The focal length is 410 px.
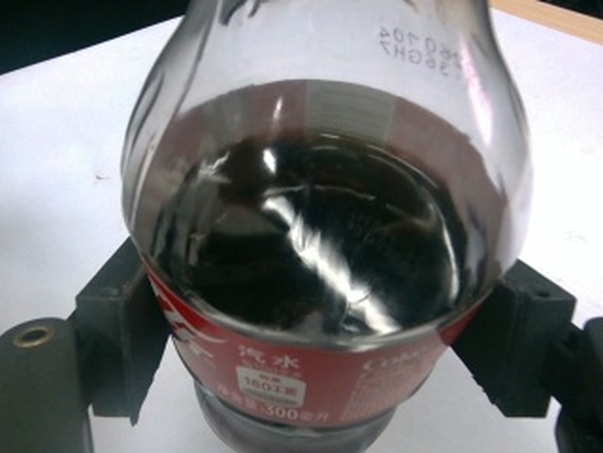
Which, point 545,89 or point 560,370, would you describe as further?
point 545,89

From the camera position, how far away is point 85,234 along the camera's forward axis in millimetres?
242

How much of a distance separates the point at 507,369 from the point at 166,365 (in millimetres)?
154

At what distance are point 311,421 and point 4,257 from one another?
24.4cm

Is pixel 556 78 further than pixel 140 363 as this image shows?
Yes

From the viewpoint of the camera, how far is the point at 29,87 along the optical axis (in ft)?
1.16

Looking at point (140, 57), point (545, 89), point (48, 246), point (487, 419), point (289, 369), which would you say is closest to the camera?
point (289, 369)

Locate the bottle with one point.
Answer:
(323,234)

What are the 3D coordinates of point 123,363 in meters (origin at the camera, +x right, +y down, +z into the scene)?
(-0.031, 0.023, 0.068)

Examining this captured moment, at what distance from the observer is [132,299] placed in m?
0.07

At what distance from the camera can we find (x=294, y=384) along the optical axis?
60 mm

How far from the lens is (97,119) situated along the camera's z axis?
0.32 metres

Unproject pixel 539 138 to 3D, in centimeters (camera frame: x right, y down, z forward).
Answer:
(16.0, -5.9, 29.1)

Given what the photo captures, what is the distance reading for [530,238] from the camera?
0.769 ft

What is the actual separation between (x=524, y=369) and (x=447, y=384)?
0.12 meters

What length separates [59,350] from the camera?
0.06 metres

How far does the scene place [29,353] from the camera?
0.190 ft

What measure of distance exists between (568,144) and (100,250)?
1.008 ft
